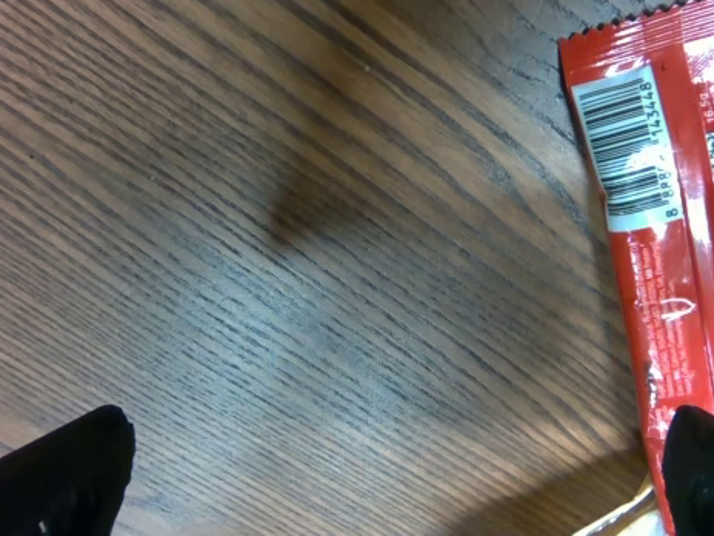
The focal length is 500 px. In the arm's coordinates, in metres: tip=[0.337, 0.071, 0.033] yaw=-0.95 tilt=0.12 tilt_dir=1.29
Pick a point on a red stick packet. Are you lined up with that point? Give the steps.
Red stick packet: pixel (654, 65)
Spot straight below the gripper: (400, 331)
Gap right in the image ~ 0.050 m
Gap up in the image ~ 0.067 m
Image right, in the arm's axes = (cos(yaw), sin(yaw)) = (cos(-0.95), sin(-0.95)) = (0.582, -0.813)
Image up, in the arm's axes = (-sin(yaw), cos(yaw)) = (0.813, 0.582)
Move = gap right * image right + gap up * image up = 0.050 * (0.582, -0.813) + 0.067 * (0.813, 0.582) = (0.084, -0.002) m
Goal = tip + move = (0.337, 0.071) + (0.084, -0.002) = (0.421, 0.069) m
Length of the move = sqrt(0.084**2 + (-0.002)**2) = 0.084 m
Lined up (within 0.02 m)? 0.084 >= 0.02, so no
